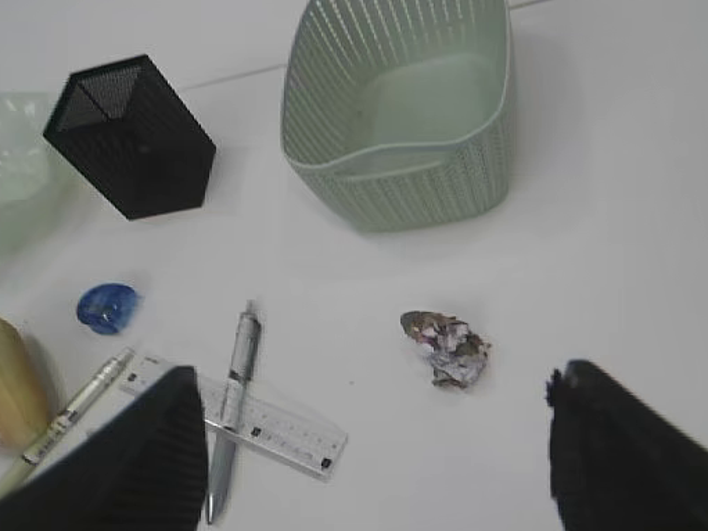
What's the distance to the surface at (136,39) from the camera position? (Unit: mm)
Roughly 775 millimetres.
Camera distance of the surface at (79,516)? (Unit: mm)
Roughly 76 millimetres.
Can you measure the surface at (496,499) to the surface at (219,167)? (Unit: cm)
Roughly 36.7 centimetres.
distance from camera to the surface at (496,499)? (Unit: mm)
Roughly 363 millimetres.
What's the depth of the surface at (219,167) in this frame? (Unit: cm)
Roughly 59.5 centimetres.
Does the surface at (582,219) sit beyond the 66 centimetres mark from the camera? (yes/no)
No.
